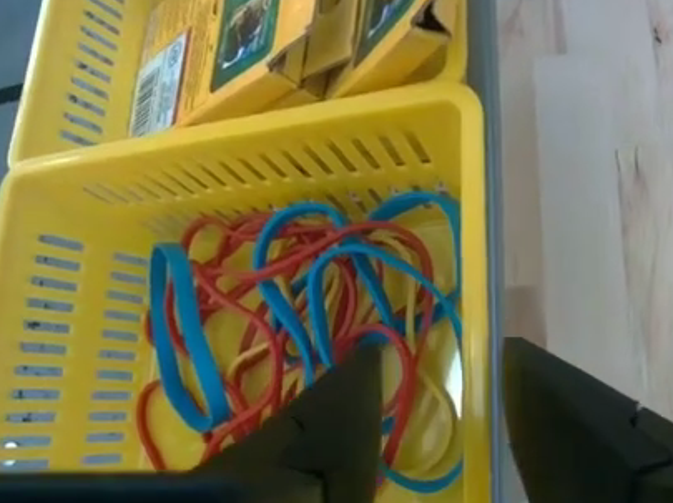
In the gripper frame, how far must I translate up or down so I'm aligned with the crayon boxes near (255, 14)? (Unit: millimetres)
It's 72 mm up in the gripper's frame.
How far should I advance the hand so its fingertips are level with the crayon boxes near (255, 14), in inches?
3.0 in ahead.
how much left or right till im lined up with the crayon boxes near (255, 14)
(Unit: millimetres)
53 mm to the left, approximately.
